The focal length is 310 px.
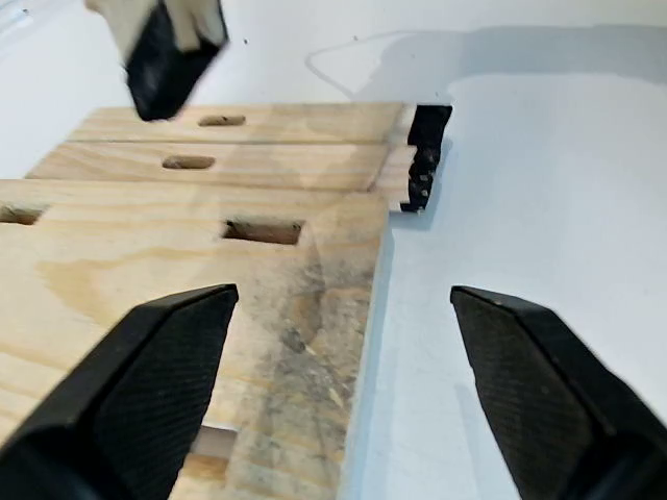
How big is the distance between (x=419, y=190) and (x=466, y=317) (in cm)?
9.6

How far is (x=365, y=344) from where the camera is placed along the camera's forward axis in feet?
0.380

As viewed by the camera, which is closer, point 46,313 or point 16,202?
point 46,313

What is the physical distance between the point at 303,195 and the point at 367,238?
0.148 ft

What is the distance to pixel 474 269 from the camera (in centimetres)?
14.5

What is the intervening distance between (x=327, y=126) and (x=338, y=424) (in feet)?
0.570

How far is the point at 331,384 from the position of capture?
108 mm

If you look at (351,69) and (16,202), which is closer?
(16,202)

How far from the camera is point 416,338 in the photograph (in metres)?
0.131

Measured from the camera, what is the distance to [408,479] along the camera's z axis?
10.5 cm

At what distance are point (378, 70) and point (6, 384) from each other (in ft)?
0.917

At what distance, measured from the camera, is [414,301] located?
0.461 feet

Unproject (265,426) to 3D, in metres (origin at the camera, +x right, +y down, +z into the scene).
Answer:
(-0.024, 0.050, 0.102)

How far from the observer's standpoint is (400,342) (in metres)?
0.131

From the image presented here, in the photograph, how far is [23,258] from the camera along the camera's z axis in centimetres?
15.0

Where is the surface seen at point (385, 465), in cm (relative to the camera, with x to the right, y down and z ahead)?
(1.5, 6.6, 10.8)

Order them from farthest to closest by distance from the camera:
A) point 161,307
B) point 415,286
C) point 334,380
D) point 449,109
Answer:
point 449,109
point 415,286
point 334,380
point 161,307

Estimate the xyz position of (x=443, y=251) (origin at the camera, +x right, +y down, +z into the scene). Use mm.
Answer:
(50, -10, 152)

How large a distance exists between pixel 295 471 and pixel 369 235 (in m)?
0.094

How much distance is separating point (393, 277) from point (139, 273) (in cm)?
11.0

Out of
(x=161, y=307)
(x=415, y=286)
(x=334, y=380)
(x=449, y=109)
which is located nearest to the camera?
(x=161, y=307)

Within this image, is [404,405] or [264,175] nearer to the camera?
[404,405]

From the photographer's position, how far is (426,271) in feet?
0.485
